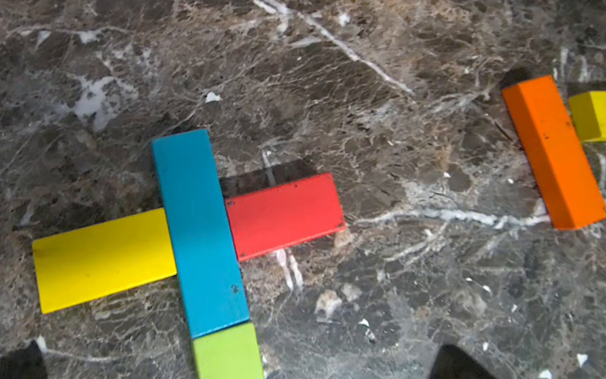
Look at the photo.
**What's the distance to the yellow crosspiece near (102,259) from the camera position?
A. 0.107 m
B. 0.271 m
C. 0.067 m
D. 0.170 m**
D

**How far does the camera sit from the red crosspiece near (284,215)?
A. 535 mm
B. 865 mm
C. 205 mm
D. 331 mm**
C

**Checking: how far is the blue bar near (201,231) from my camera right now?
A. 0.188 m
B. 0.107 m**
A

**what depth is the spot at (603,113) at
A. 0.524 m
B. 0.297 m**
B

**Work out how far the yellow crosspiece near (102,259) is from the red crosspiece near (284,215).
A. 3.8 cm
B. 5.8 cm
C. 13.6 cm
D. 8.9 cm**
D

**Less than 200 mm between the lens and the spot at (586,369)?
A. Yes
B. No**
B

